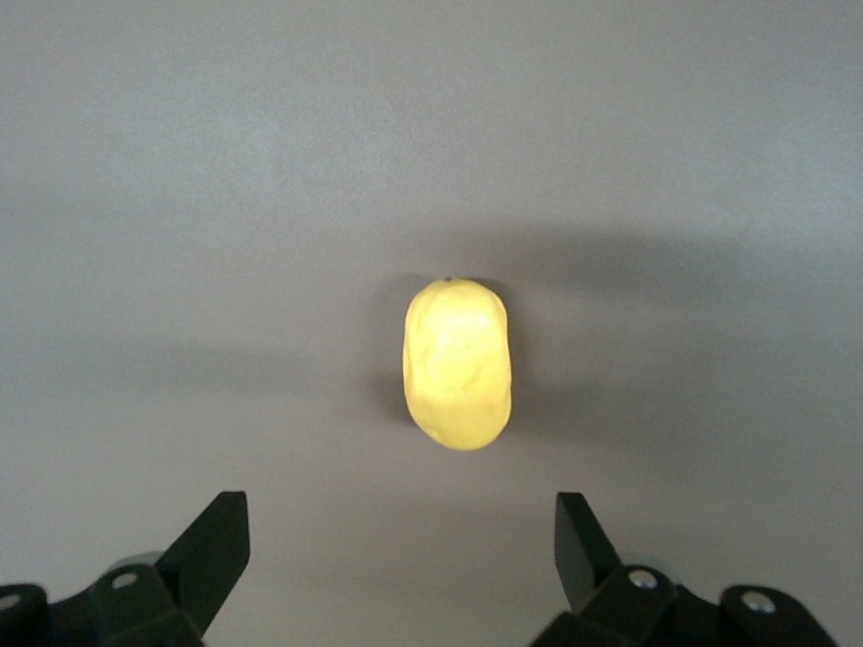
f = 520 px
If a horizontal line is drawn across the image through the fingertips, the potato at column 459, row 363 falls above it.
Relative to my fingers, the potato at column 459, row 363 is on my right.
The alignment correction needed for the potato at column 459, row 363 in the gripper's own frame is 2.0 cm to the right and 4.4 cm up.
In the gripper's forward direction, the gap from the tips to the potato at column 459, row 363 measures 5.2 cm.
